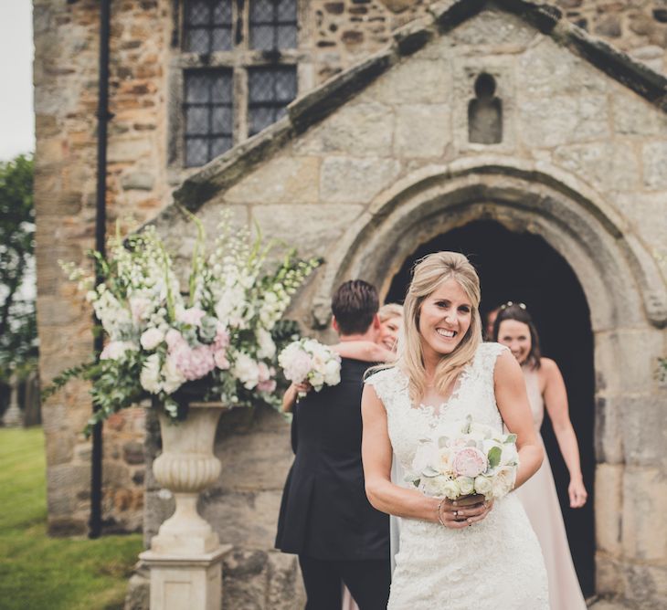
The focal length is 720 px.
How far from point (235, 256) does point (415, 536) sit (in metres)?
2.74

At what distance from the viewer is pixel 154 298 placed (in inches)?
165

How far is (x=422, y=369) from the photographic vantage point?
8.06 ft

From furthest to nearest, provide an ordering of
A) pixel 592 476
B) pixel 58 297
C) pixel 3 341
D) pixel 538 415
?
pixel 3 341, pixel 58 297, pixel 592 476, pixel 538 415

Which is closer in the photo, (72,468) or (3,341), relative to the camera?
(72,468)

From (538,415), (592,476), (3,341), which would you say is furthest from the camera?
(3,341)

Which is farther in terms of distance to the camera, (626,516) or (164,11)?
(164,11)

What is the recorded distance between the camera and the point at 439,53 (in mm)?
4773

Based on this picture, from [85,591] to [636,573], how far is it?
13.0 ft

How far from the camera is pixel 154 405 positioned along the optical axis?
4281mm

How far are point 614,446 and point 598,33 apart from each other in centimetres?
468

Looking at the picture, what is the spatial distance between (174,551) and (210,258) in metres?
1.78

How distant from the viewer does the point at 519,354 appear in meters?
4.35

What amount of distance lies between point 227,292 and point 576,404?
3913 mm

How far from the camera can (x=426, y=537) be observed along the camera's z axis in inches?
91.7

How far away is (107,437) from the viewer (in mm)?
7520

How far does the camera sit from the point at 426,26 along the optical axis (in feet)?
15.5

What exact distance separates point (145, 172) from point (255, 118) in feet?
4.43

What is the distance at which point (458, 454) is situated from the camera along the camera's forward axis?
6.63 ft

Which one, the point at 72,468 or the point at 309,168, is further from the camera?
the point at 72,468

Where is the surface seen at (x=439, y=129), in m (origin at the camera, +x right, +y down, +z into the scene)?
(0.70, -1.16, 4.73)

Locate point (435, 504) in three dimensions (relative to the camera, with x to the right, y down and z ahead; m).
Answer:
(0.32, 0.62, 2.24)

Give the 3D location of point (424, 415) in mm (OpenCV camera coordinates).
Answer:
(301, 368, 2369)
